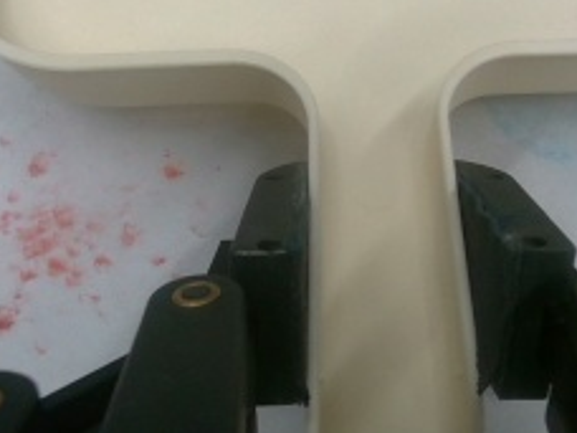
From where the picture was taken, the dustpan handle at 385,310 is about four inches away.
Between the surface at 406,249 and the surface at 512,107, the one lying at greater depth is the surface at 512,107.
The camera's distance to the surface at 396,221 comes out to four inches.
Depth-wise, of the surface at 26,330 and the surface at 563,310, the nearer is the surface at 563,310.
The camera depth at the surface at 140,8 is five inches.
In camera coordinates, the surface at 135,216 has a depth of five inches.
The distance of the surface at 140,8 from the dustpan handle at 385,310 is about three inches.
